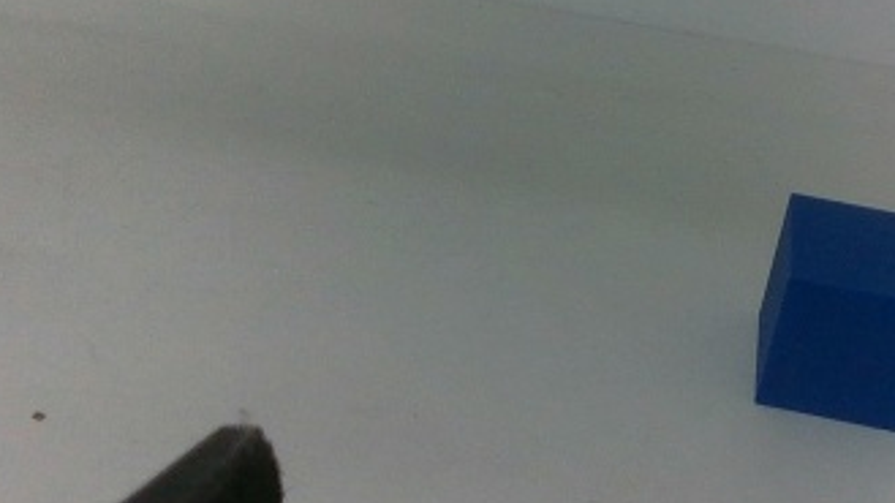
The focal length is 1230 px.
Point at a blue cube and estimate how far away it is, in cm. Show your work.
Position in the image: (858, 311)
Edges: (837, 416), (878, 211)
Size in the image = √((878 - 837)² + (416 - 211)²) = 209 px
Actual size ≈ 6.6 cm
Distance from the camera = focal length × actual size / size in the image = 1230 × 6.6 / 209 = 38.8 cm
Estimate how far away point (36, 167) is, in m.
0.443
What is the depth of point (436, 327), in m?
0.396
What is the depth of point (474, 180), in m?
0.477
